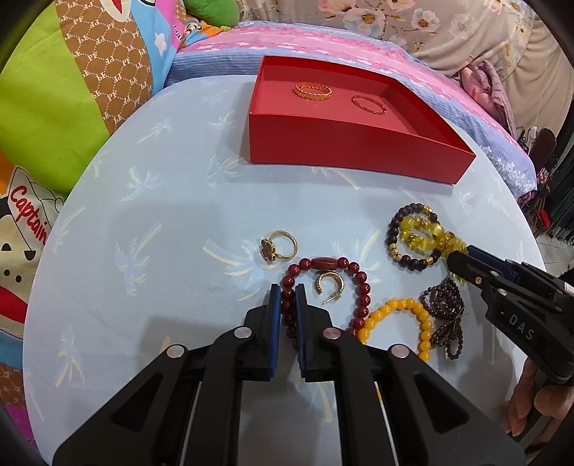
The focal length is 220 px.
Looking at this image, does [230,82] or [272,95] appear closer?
[272,95]

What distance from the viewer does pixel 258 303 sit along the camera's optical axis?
12.4 centimetres

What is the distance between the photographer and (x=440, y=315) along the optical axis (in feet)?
0.40

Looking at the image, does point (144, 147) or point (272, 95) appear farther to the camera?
point (272, 95)

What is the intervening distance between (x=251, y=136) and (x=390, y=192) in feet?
0.43

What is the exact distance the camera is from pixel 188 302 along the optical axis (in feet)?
0.39

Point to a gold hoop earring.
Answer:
(329, 285)

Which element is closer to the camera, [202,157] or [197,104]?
[202,157]

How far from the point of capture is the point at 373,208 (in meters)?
0.17

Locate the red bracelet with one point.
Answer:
(362,287)

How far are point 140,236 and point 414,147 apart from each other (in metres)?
0.24

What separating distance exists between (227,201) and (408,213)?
14.9 cm

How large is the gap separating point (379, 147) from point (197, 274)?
0.566 feet

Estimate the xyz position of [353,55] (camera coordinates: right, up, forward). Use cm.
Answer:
(18.1, 48.5, 43.6)

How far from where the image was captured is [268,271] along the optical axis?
13.5cm

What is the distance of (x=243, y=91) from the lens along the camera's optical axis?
0.28 metres

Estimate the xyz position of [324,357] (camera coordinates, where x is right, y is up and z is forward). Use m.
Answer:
(0.014, -0.045, 0.070)

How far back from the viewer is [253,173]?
0.18 m

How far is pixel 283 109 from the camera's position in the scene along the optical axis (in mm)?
248
